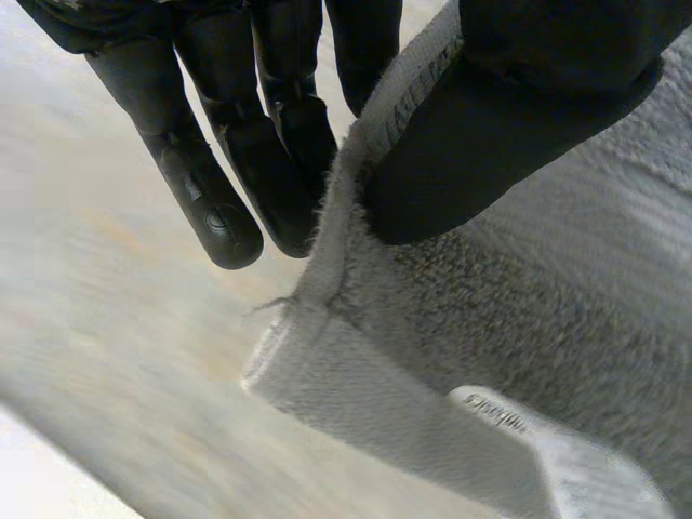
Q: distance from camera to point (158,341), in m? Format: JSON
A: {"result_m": 0.490}
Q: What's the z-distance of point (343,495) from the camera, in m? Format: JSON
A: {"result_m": 0.472}
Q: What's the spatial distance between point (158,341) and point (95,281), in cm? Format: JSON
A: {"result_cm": 10.6}
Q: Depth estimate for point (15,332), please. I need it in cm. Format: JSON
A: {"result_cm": 49.5}
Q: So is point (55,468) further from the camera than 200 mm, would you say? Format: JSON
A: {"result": true}
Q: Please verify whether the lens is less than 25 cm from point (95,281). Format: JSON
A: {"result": false}
